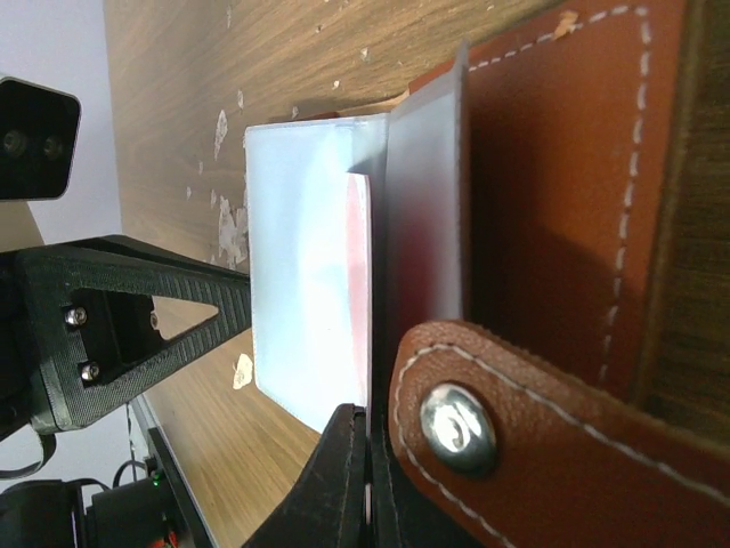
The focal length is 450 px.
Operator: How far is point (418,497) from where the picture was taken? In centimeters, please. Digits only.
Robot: 5.9
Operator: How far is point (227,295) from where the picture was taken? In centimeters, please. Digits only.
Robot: 16.7
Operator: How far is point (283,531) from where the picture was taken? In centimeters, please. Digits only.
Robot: 5.2
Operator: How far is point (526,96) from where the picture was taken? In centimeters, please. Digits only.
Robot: 6.8
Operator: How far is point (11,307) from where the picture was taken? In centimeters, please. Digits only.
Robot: 14.7
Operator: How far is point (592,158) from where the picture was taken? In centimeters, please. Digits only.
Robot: 6.2
